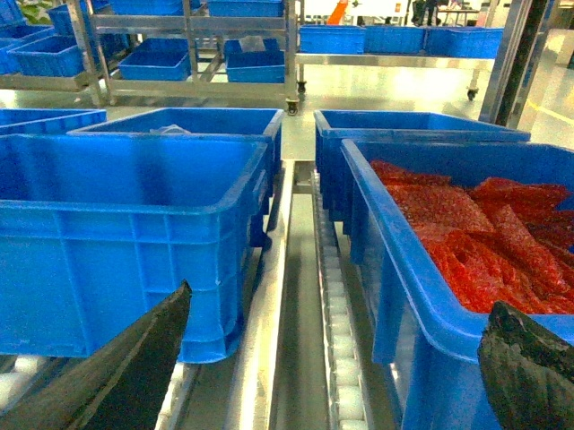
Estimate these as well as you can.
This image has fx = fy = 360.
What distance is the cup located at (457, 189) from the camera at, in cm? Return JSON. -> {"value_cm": null}
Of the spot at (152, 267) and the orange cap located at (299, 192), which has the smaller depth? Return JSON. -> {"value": null}
Where in the image can you see a roller rail? Return JSON. -> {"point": [341, 296]}
